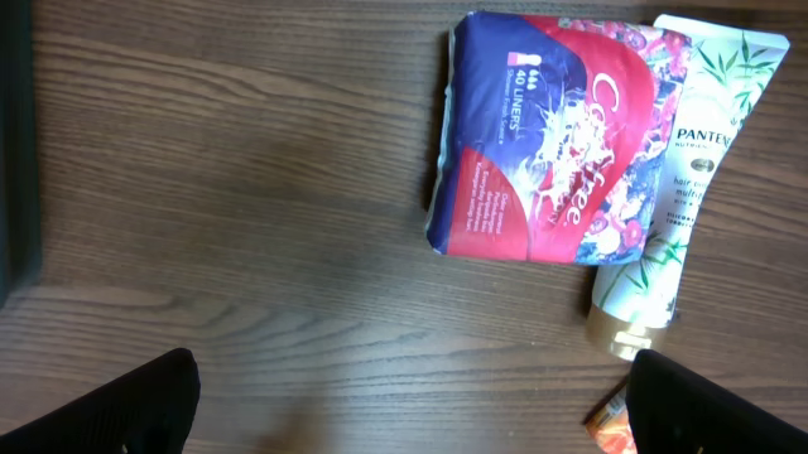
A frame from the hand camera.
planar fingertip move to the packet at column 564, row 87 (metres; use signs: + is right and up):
0.082, 0.045
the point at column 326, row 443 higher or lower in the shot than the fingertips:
lower
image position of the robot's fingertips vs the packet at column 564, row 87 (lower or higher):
lower
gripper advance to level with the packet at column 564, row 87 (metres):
0.148
